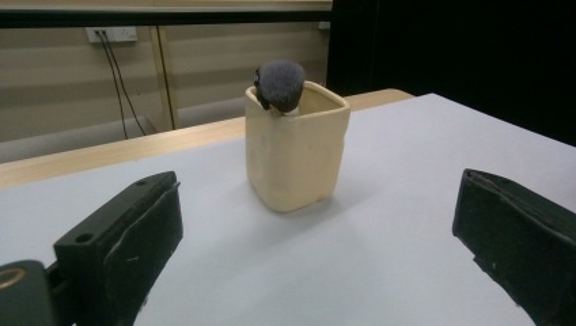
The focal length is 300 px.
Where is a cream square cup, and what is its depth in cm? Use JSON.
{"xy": [295, 144], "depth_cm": 24.8}
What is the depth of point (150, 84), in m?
1.324
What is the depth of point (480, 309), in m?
0.225
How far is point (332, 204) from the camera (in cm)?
31.6
